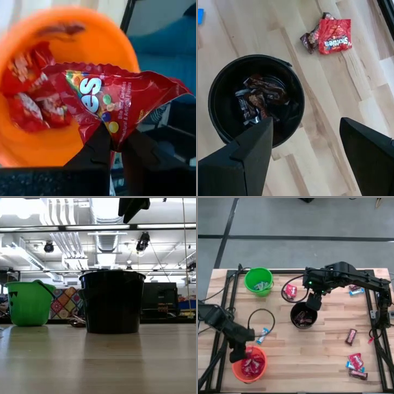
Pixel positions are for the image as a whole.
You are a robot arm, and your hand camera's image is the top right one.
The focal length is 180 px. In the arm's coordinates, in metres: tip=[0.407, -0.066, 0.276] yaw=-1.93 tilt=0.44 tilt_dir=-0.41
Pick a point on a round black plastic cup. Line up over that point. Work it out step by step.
Round black plastic cup: at (225, 117)
Going straight down, the gripper lands at: (299, 117)
Offset right in the picture ≈ -0.130 m
Offset up in the picture ≈ -0.002 m
Picture right, in the arm's axes = (cos(yaw), sin(yaw)) = (cos(-1.93), sin(-1.93)) = (-0.352, -0.936)
Picture up, in the arm's axes = (-sin(yaw), cos(yaw)) = (0.936, -0.352)
Move = offset right × picture right + offset up × picture up = -0.130 × (-0.352, -0.936) + (-0.002) × (0.936, -0.352) = (0.044, 0.122) m
Goal = tip + move = (0.407, -0.066) + (0.044, 0.122) = (0.451, 0.056) m
Distance to move = √(0.044² + 0.122²) = 0.130 m
Lined up before moving (within 0.02 m)? 0.130 ≥ 0.02, so no
